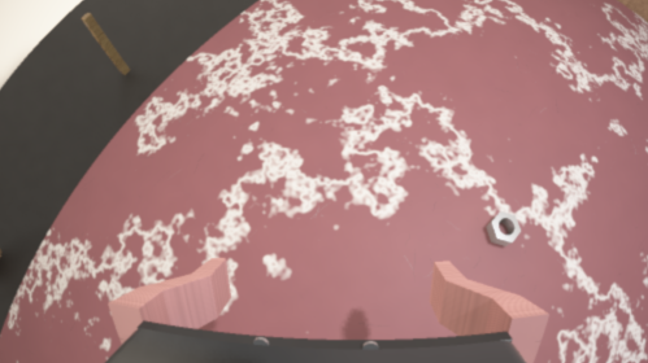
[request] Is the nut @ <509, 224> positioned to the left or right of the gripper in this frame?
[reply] Going by the photo, right.
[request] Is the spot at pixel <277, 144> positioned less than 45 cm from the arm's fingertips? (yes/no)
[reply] yes
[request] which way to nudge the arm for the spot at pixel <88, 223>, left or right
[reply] My answer: left.
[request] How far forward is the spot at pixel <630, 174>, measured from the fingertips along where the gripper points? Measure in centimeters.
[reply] Close to 14.6 cm.
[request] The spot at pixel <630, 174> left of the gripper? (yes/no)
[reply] no
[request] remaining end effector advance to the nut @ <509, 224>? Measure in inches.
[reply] About 4.3 in along the axis.
